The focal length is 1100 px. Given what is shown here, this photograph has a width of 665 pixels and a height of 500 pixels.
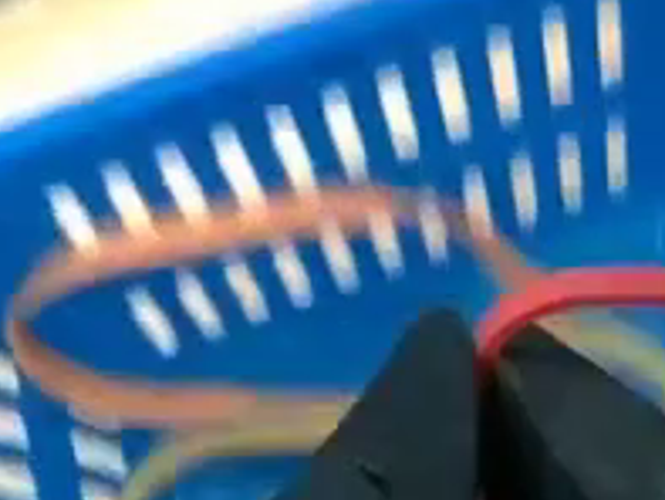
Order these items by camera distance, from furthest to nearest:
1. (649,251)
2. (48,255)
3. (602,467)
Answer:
(649,251) → (48,255) → (602,467)

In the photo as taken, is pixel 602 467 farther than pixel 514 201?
No

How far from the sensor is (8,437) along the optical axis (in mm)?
140

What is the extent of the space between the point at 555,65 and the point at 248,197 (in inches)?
1.69

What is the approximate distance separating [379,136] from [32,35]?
91mm

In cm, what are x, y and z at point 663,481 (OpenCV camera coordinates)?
(2.1, 1.5, 7.0)

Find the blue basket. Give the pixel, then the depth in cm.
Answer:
(295, 146), 13.8 cm

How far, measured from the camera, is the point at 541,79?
138 millimetres

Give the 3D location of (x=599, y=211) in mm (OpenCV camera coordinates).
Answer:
(39, -6, 160)

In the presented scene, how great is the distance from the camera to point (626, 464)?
0.073 meters

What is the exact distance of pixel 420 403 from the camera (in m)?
0.083

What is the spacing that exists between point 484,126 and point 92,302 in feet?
0.187

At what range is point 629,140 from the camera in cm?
14.9

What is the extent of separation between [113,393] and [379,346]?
0.039 metres

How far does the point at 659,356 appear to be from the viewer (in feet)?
0.511

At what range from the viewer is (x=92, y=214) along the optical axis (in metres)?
0.136

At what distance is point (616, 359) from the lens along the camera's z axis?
0.157 meters
